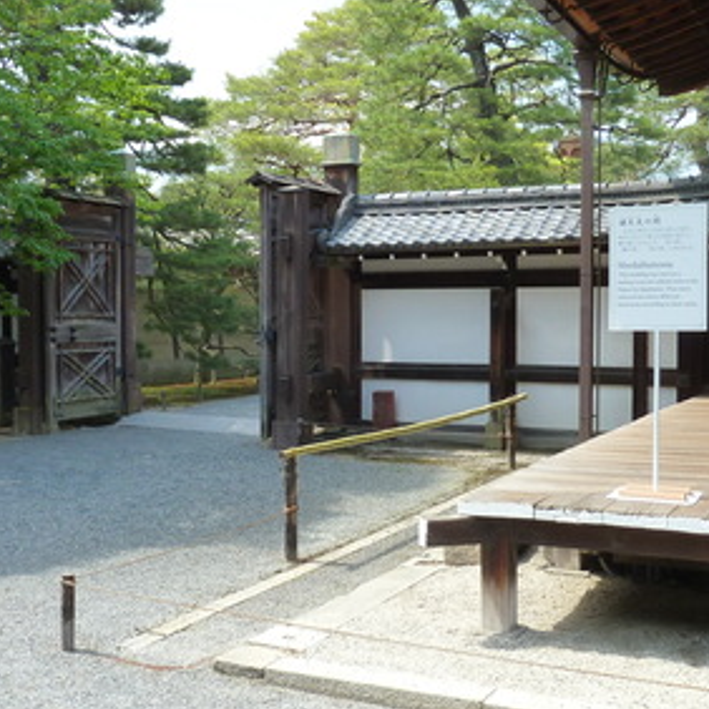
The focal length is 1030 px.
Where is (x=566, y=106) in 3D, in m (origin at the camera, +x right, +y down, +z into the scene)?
(3.75, -4.41, 18.82)

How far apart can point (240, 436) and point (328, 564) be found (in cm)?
654

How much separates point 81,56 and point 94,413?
4.68 meters

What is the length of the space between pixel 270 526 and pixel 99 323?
721 centimetres

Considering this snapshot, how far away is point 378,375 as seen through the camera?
12.6 meters

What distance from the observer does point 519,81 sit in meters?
19.3

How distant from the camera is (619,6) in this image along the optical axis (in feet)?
22.5

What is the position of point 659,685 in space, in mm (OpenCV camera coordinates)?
(1225, 1337, 4287)

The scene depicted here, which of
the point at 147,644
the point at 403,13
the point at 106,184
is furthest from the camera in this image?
the point at 403,13

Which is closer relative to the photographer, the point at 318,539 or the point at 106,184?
the point at 318,539

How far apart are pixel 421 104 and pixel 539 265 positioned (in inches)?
310

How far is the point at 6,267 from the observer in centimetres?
1368

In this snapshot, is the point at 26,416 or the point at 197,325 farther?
the point at 197,325

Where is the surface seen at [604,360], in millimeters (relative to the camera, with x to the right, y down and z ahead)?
(2662, 69, 11357)

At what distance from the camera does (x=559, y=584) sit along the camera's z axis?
234 inches

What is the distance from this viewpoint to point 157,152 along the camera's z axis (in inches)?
691

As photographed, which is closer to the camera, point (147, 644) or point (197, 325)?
point (147, 644)

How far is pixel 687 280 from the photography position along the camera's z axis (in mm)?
4885

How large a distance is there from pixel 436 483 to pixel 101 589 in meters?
4.35

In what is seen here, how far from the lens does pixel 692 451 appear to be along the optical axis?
5999 millimetres

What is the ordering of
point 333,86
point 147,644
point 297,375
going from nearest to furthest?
point 147,644, point 297,375, point 333,86

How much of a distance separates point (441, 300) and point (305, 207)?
1.95 metres

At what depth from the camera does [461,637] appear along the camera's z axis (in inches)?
191
